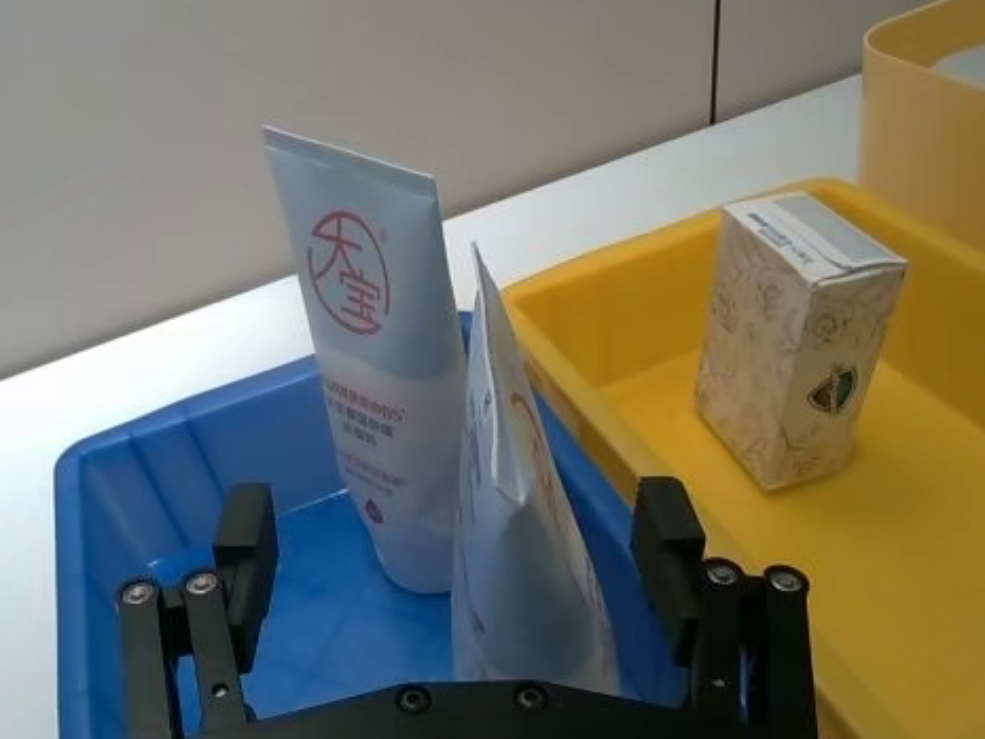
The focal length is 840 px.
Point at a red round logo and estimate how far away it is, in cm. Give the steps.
Location: (350, 278)
Edge pixels: (326, 214), (371, 333)
Size in pixels = √((371 - 326)² + (333 - 214)²) = 127 px
Physical size ≈ 3.6 cm
Depth = focal length × physical size / size in pixels = 840 × 3.6 / 127 = 23.8 cm
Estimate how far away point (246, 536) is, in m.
0.164
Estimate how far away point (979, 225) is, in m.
0.342
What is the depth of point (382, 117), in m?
0.502
